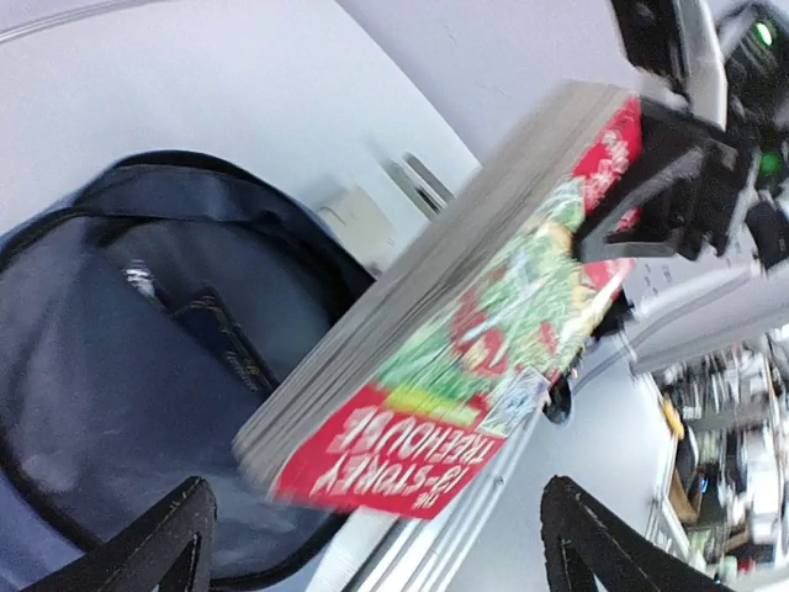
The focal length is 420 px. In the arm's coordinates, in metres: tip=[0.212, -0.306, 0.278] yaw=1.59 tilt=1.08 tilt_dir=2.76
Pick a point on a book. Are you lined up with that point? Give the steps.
Book: at (493, 310)
Spot straight below the gripper: (288, 496)
Gap right in the image ~ 0.050 m
Gap up in the image ~ 0.067 m
Image right, in the arm's axes = (cos(yaw), sin(yaw)) = (cos(1.59), sin(1.59)) = (-0.019, 1.000)
Image up, in the arm's axes = (-sin(yaw), cos(yaw)) = (-1.000, -0.019)
Move = gap right * image right + gap up * image up = 0.050 * (-0.019, 1.000) + 0.067 * (-1.000, -0.019) = (-0.068, 0.049) m
Target = tip + move = (0.212, -0.306) + (-0.068, 0.049) = (0.144, -0.257) m
Length of the move = sqrt((-0.068)**2 + 0.049**2) = 0.084 m
Lined up (within 0.02 m)? 0.084 >= 0.02, so no
